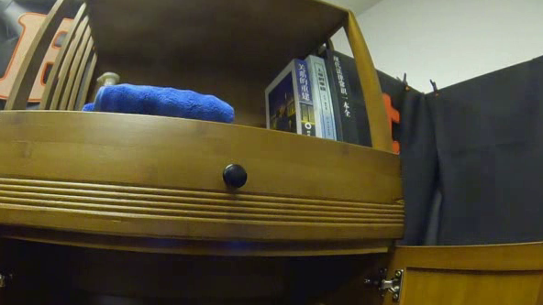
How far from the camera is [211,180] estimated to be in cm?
28.2

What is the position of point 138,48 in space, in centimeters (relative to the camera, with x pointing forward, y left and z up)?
(68.7, 33.3, 33.5)

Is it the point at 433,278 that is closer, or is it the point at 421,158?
the point at 433,278

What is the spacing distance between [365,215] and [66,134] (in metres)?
0.355

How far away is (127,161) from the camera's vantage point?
10.05 inches

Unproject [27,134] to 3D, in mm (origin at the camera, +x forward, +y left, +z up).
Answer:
(223, 243, 34)

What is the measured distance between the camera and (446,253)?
0.272 metres

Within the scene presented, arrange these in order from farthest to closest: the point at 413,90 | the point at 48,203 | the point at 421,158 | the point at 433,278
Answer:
the point at 413,90 > the point at 421,158 > the point at 433,278 > the point at 48,203

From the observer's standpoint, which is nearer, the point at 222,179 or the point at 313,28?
the point at 222,179

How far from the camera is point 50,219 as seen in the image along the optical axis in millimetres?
203

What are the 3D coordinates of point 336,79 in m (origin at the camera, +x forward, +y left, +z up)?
(0.585, -0.138, 0.173)

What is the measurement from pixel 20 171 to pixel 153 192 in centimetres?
14.1

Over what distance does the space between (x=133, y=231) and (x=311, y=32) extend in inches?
24.95

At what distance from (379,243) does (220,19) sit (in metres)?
0.601

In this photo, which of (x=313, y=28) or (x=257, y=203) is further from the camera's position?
(x=313, y=28)

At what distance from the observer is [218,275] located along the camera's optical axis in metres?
0.589

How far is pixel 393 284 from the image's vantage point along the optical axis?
33.6 centimetres

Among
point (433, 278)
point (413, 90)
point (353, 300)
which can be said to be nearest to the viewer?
point (433, 278)

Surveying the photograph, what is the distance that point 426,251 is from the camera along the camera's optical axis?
0.300 meters

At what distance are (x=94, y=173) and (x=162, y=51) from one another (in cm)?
59.7

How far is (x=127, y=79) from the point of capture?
0.699m

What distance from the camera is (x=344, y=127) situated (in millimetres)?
532

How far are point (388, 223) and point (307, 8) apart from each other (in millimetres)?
511
